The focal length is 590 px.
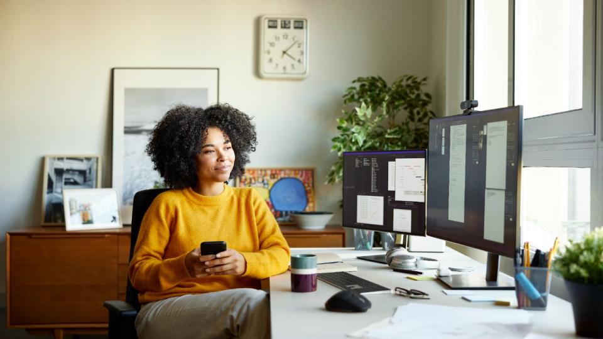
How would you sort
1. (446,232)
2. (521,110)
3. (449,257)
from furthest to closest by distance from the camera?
(449,257)
(446,232)
(521,110)

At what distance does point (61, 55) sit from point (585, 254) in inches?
142

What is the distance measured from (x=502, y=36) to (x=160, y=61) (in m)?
2.21

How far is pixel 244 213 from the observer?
2.12 metres

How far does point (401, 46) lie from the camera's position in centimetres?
396

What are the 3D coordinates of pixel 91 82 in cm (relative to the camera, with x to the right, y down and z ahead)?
(-139, -58, 391)

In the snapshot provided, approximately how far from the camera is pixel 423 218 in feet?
7.00

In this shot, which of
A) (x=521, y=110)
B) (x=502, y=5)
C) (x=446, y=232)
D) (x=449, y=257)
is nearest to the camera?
(x=521, y=110)

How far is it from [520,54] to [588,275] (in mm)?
1556

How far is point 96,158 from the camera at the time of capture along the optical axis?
3.88 meters

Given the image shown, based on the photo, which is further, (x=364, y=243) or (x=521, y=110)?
(x=364, y=243)

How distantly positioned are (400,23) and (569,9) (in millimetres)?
1930

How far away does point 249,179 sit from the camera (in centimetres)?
390

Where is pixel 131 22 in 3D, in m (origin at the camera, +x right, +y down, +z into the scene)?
(-1.13, -0.97, 3.92)

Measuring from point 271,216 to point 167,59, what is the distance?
6.94 feet

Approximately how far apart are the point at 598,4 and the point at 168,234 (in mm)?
1564

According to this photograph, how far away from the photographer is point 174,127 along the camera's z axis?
2.16m

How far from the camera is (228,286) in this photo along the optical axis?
199cm

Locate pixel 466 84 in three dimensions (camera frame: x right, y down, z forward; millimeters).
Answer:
(876, -452, 3135)

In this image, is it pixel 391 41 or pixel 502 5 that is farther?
pixel 391 41

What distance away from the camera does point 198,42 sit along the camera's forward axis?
3920mm

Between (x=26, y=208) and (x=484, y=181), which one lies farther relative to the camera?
(x=26, y=208)

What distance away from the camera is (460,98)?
316 cm
